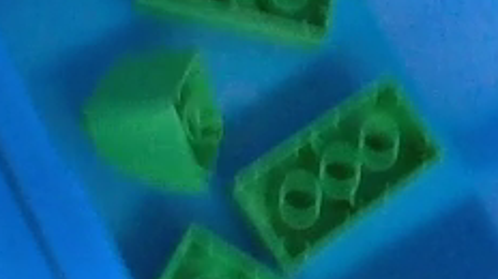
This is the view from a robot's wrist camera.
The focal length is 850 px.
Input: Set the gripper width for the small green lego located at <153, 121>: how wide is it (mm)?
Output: 42 millimetres.
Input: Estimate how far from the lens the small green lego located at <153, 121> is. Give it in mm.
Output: 244 millimetres.
